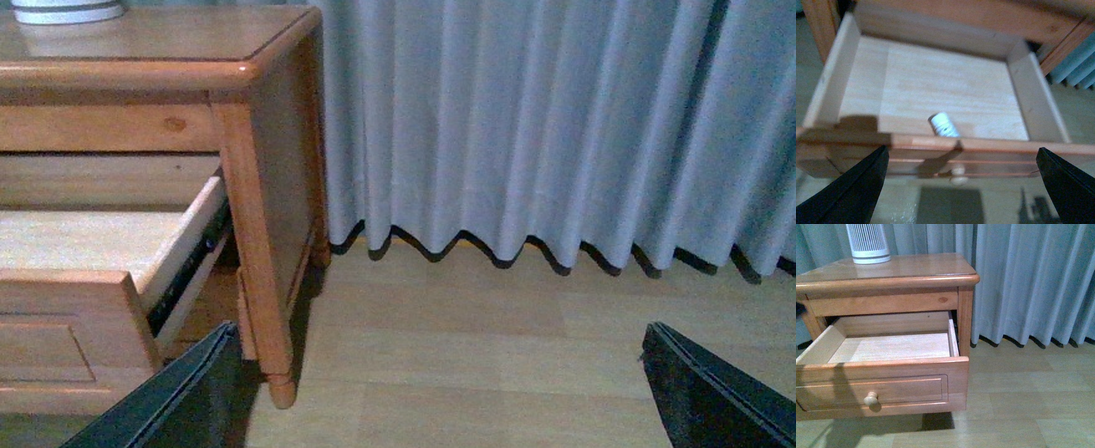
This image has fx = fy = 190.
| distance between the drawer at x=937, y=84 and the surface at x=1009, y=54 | 20.9 cm |
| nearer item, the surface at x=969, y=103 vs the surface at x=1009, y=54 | The surface at x=969, y=103 |
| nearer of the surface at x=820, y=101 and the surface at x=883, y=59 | The surface at x=820, y=101 |
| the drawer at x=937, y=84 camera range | 39.7 cm |
